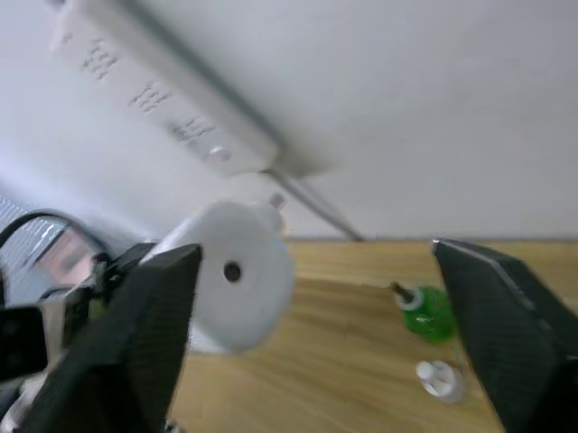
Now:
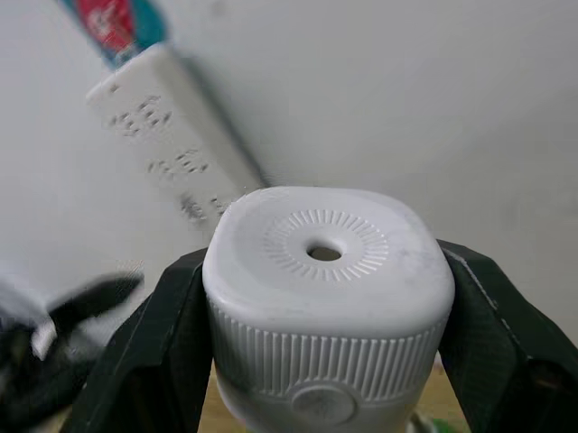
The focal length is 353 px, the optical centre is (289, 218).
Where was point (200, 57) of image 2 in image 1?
out of view
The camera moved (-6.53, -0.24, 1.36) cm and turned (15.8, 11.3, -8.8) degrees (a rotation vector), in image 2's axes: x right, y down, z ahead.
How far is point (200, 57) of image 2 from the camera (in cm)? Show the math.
In image 1: out of view, so can't triangulate
Depth by eye ≈ 26.6 cm
